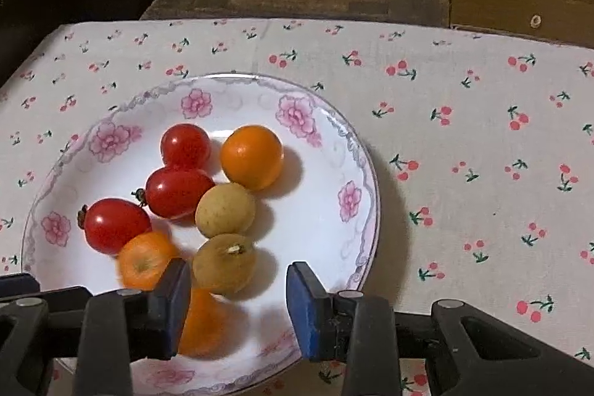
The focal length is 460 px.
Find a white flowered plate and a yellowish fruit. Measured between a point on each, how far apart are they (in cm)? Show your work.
White flowered plate: at (318, 216), depth ≈ 22.3 cm
Yellowish fruit: at (226, 210), depth ≈ 21.7 cm
Offset across the image ≈ 4.5 cm
Depth offset = 22.3 - 21.7 = 0.6 cm
Total distance = √(offset across the image² + depth offset²) = √(4.5² + 0.6²) = 4.5 cm
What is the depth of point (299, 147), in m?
0.246
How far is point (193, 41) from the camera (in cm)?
34.6
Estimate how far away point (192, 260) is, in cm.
23.1
